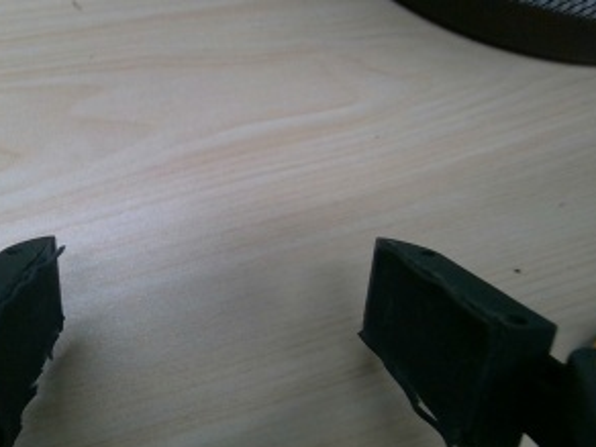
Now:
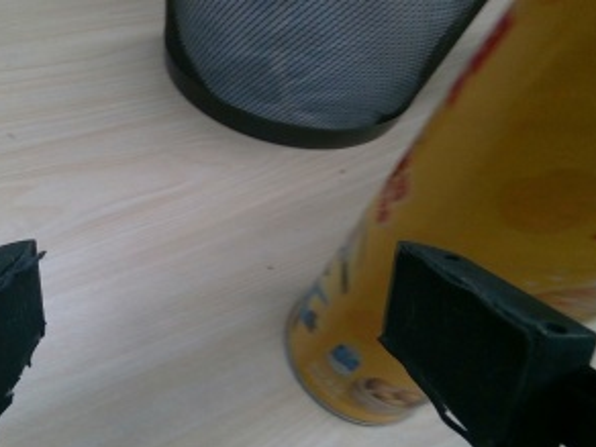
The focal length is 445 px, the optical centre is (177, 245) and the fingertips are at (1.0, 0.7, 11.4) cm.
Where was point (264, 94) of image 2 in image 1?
out of view
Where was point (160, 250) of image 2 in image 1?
[315, 214]
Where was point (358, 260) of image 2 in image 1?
out of view
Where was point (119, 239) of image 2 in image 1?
[244, 189]
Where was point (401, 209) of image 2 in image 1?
out of view
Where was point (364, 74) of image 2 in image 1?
out of view
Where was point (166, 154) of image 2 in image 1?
[324, 53]
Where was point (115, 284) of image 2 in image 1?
[234, 269]
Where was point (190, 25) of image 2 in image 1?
out of view
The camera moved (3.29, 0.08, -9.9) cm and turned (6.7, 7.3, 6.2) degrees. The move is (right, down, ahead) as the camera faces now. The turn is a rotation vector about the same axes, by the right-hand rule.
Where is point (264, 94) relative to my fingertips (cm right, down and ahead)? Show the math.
In image 1: out of view, so can't triangulate
Estimated depth ≈ 27.1 cm
Right of the camera = (x − centre x) × depth ÷ focal length = (264 − 177) × 27.1 ÷ 445 = 5.3 cm
Down from the camera = (y − centre y) × depth ÷ focal length = (94 − 245) × 27.1 ÷ 445 = -9.2 cm
From the fingertips = (right, down, depth) − fingertips = (5.3, -9.2, 27.1) − (1.0, 0.7, 11.4) = (4.3, -9.9, 15.7) cm
Is that point where the fingertips would close? no
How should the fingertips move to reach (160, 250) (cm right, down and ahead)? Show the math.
In image 1: (315, 214)
Lens distortion: small
Without the rotation = (315, 214) rotated by (-6.7, -7.3, -6.2) degrees = (253, 255)
Parallax in x = 253 − 160 = 93 px
Pixels from centre = 253 − 177 = 76 px
Depth = (focal length × move right − pixels from centre × move ahead) ÷ parallax = (445 × 3.29 − 76 × (-9.9)) ÷ 93 = (1464.05 − (-752.4)) ÷ 93 = 2216.45 ÷ 93 = 23.8 cm
Right of the camera = (x − centre x) × depth ÷ focal length = (160 − 177) × 23.8 ÷ 445 = -0.9 cm
Down from the camera = (y − centre y) × depth ÷ focal length = (250 − 245) × 23.8 ÷ 445 = 0.3 cm
From the fingertips = (right, down, depth) − fingertips = (-0.9, 0.3, 23.8) − (1.0, 0.7, 11.4) = (-1.9, -0.4, 12.4) cm
Is that point where the fingertips would close? no
